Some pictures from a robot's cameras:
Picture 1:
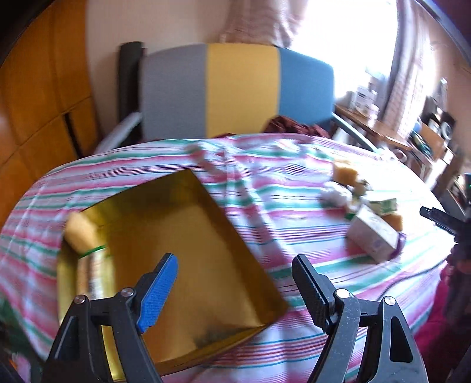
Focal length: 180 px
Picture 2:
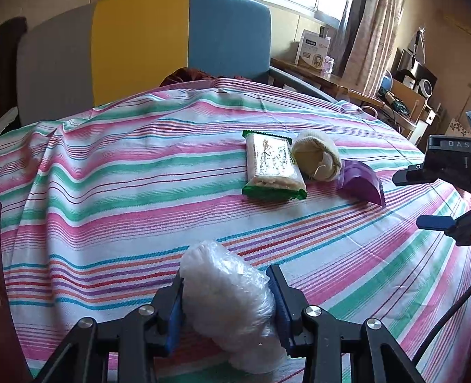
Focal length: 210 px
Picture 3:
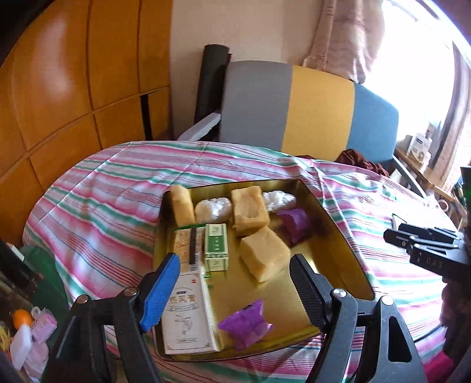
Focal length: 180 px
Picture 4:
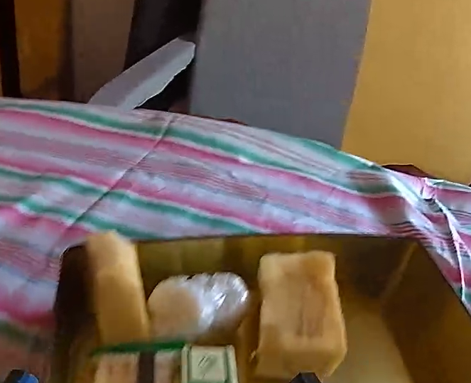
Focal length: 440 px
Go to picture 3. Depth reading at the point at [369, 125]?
76.4 cm
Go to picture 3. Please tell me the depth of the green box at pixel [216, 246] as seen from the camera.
25.5 cm
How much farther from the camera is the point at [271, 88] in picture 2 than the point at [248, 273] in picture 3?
15.4 cm
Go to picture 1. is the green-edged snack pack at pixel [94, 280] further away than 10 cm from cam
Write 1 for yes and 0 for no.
1
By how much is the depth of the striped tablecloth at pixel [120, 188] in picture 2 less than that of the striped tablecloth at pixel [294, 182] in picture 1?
21.9 cm
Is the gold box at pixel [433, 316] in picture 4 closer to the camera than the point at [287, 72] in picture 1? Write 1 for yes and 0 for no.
1
